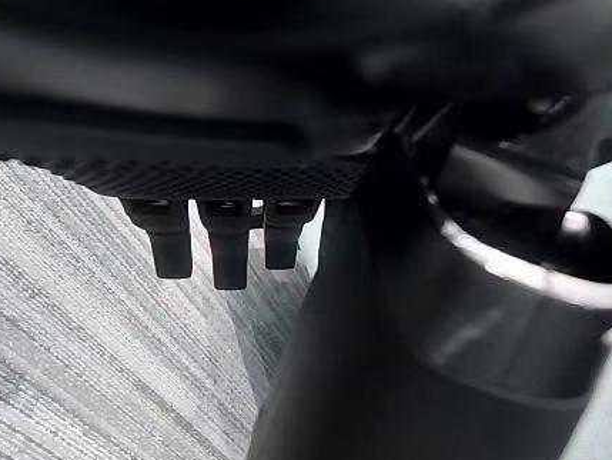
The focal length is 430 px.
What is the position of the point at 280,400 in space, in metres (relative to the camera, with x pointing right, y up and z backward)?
(-0.005, -0.029, -0.074)

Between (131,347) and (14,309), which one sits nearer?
(14,309)

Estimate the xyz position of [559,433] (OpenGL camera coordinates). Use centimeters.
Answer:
(3.4, -2.7, -6.0)

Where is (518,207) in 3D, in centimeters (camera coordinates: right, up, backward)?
(3.1, 0.3, -6.6)

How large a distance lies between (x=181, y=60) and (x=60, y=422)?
0.32m

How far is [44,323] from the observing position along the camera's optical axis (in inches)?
12.18

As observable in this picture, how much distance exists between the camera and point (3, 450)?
0.799 feet

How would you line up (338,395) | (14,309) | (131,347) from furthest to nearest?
(131,347), (14,309), (338,395)

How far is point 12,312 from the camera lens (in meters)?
0.29

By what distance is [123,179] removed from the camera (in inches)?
2.91

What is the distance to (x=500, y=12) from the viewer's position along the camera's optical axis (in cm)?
5.1

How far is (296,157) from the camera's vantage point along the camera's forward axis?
6.7 centimetres

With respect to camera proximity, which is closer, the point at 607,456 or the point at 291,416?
the point at 291,416

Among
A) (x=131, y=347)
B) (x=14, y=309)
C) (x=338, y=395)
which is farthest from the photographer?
(x=131, y=347)

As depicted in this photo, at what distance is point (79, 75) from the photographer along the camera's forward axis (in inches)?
1.99

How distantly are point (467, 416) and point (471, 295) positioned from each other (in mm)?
16

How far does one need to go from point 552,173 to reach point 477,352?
3.1cm

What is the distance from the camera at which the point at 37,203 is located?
35.0 cm

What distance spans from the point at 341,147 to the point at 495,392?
0.127 feet

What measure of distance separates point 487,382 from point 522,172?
0.103 feet

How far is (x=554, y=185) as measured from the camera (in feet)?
0.22

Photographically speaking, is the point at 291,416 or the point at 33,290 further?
the point at 33,290

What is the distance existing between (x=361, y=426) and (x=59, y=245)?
364mm
